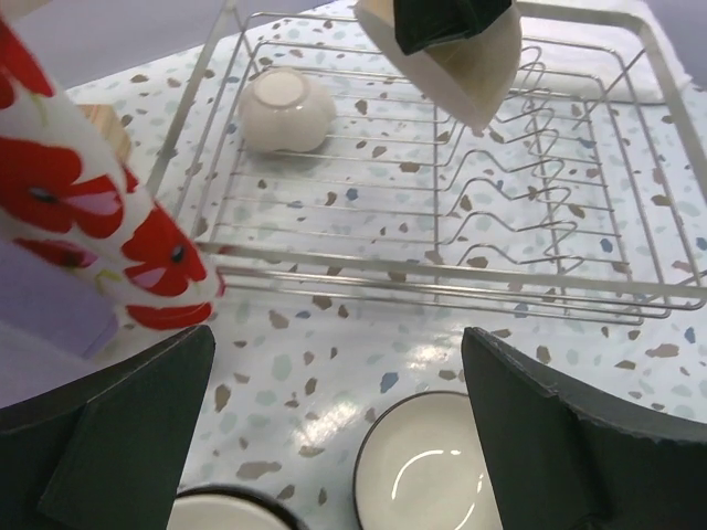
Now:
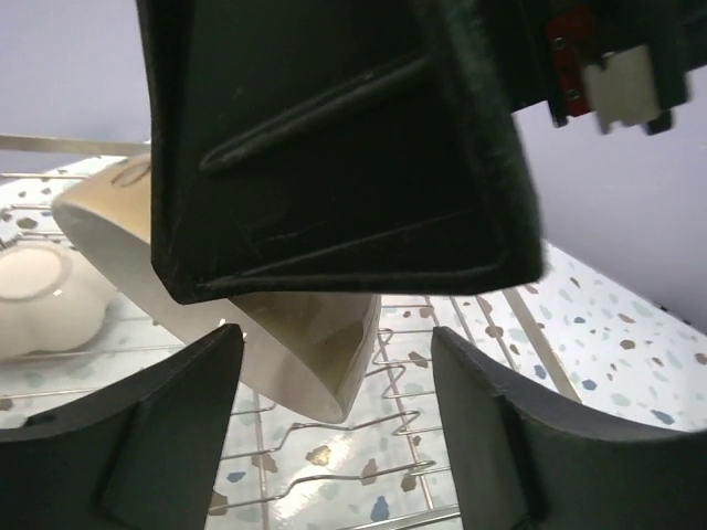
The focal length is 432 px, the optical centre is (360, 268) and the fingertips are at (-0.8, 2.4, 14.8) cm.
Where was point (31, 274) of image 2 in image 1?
[284, 90]
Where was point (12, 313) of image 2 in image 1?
[273, 117]
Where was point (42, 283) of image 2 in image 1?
[291, 97]
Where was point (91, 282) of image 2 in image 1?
[321, 103]
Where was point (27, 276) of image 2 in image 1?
[282, 91]
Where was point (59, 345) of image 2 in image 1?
[297, 146]
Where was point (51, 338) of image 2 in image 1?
[294, 140]
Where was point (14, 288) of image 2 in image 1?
[274, 98]
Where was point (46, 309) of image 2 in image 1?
[293, 118]
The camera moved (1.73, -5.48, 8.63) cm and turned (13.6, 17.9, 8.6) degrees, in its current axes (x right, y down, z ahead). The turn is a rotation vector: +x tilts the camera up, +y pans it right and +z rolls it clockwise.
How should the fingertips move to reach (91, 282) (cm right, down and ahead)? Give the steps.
Same point in image 1: (321, 103)
Lens distortion: small
Corrected for the turn = (321, 103) rotated by (-13.6, -17.9, -8.6) degrees = (165, 222)
Disparity in x = 165 - 91 = 74 px
Pixels from centre = 165 - 360 = -195 px
Depth = (focal length * move right - pixels from centre * move ahead) / disparity = (432 * 1.73 - (-195) * 8.63) / 74 = (747.36 - (-1682.85)) / 74 = 2430.21 / 74 = 32.8 cm
Right of the camera: about -20.7 cm
Down from the camera: about 1.0 cm
Offset = (right, down, depth) - fingertips = (-20.7, 1.0, 32.8) - (-0.8, 2.4, 14.8) = (-19.9, -1.4, 18.0) cm
Would closing now pinch that exact spot? no
